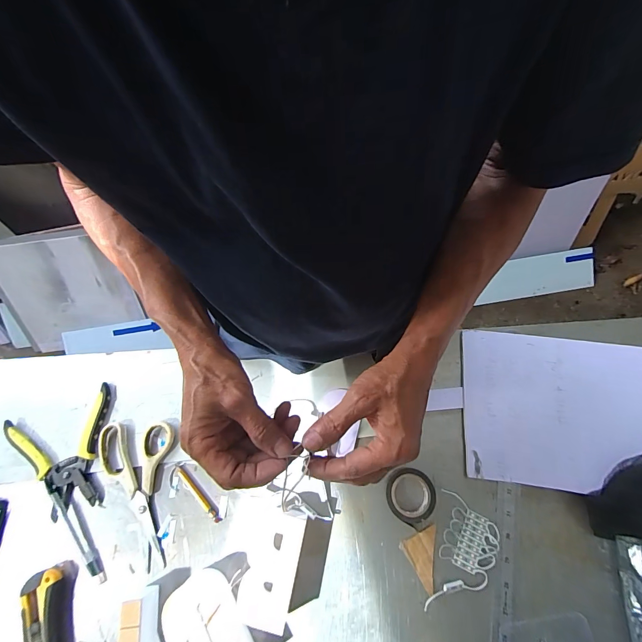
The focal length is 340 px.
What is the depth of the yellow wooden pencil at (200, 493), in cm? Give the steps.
Edges: (176, 465), (220, 521)
Physical size across the line of sight ≈ 9.4 cm
Size in pixels = √((220 - 176)² + (521 - 465)²) = 71 px
Depth = focal length · physical size / size in pixels = 340 · 9.4 / 71 = 45.0 cm
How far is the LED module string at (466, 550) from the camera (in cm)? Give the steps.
Edges: (443, 489), (426, 611)
Physical size across the line of sight ≈ 14.7 cm
Size in pixels = √((443 - 426)² + (611 - 489)²) = 123 px
Depth = focal length · physical size / size in pixels = 340 · 14.7 / 123 = 40.6 cm
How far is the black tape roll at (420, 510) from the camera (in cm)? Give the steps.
Edges: (412, 467), (412, 527)
Physical size across the line of sight ≈ 7.5 cm
Size in pixels = 527 - 467 = 60 px
Depth = focal length · physical size / size in pixels = 340 · 7.5 / 60 = 42.5 cm
